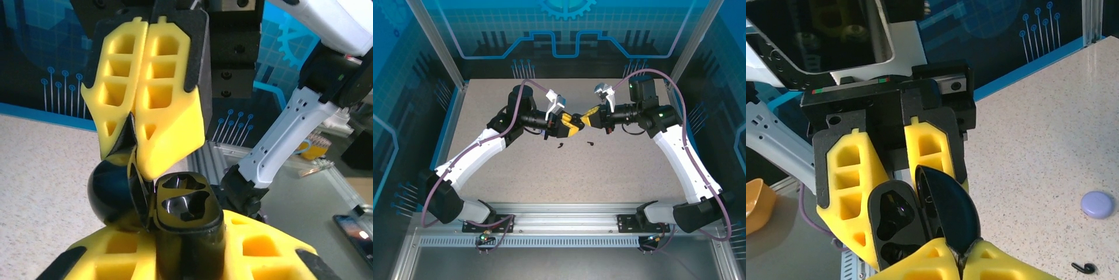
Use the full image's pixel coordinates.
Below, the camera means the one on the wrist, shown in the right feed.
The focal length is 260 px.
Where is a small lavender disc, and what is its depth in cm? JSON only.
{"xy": [1096, 204], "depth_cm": 42.9}
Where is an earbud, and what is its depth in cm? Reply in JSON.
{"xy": [1084, 267], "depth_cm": 38.8}
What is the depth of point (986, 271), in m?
0.07
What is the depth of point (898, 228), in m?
0.10
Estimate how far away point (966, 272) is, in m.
0.07
